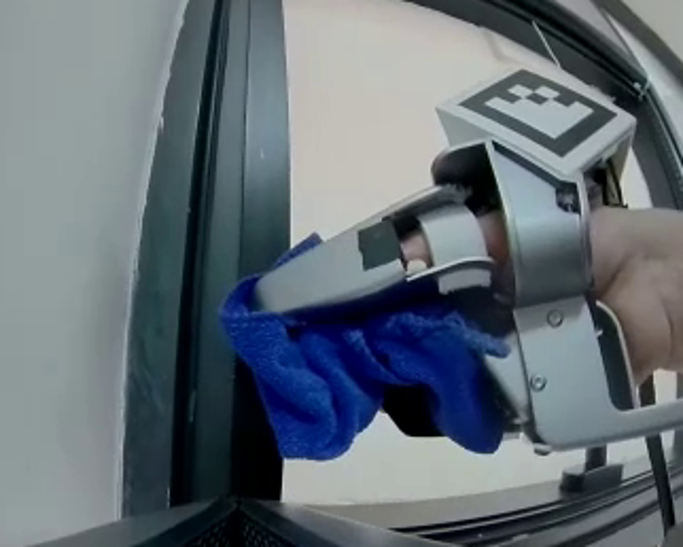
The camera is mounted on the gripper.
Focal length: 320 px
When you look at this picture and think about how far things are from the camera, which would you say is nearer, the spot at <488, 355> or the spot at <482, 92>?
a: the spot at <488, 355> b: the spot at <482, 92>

a

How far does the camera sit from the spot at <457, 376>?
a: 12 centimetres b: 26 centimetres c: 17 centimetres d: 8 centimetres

a

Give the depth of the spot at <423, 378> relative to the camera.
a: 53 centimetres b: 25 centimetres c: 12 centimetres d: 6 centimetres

c

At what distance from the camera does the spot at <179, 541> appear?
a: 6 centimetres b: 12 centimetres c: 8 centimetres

a

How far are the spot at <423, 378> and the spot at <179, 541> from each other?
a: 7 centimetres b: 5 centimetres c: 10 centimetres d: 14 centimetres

c

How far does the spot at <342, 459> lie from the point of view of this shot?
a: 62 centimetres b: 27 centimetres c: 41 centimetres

b

